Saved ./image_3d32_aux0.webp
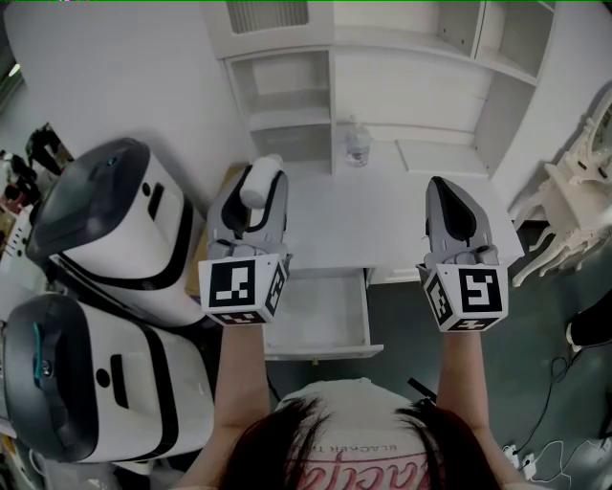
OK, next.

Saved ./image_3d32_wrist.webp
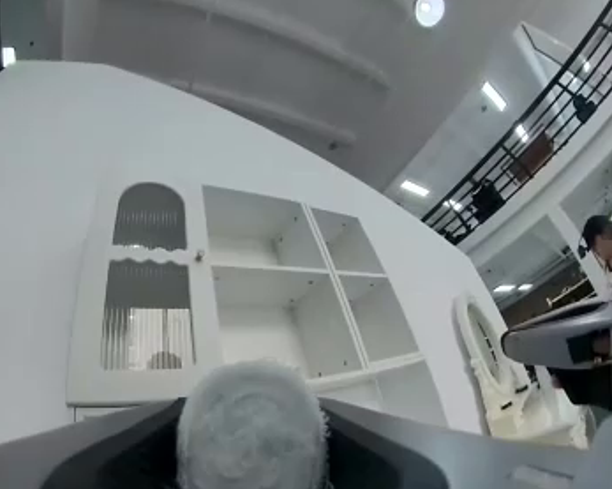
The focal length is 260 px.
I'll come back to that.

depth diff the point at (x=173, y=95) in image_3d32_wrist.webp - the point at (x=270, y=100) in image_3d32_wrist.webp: -105.5 inches
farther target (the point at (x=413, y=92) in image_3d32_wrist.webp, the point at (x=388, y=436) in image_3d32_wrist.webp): The point at (x=413, y=92) in image_3d32_wrist.webp
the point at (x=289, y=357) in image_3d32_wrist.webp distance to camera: 32.8 inches
